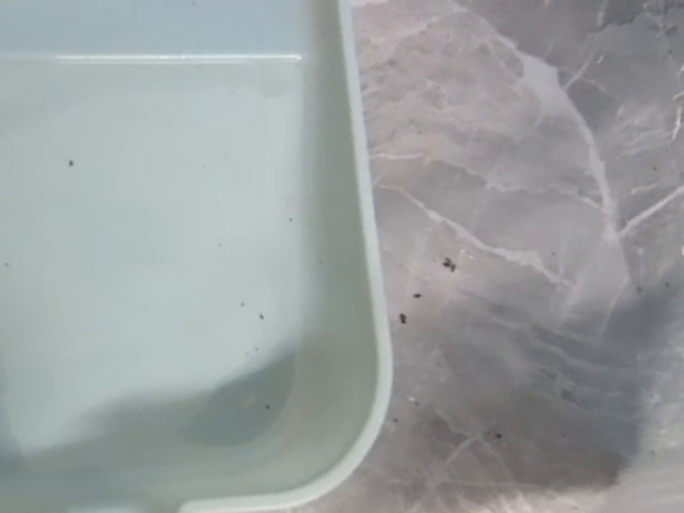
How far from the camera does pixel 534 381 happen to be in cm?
20.8

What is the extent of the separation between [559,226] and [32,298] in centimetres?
14.1

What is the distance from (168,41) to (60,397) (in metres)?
0.084

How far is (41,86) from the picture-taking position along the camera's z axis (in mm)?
156

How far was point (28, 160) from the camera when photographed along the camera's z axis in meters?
0.152

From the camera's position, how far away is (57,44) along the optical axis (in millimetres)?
159

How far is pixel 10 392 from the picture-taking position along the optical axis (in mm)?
144

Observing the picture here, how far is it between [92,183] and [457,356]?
0.332 feet

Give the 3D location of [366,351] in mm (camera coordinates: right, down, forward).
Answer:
(3, 20, 168)

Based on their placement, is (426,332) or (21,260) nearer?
(21,260)

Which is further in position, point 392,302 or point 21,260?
point 392,302

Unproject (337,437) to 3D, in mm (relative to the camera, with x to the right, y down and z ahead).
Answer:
(-2, 37, 158)

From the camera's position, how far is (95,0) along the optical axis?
165 mm

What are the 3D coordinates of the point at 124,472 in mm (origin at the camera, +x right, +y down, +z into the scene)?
(-49, 46, 153)

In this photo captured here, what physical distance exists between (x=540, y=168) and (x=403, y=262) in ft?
0.157

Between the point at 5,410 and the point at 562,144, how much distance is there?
161mm

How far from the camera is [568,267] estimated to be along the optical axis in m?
0.218

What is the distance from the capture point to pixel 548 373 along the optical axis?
21.0cm

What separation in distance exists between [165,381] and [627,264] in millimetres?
133

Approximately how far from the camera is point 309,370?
0.178 m
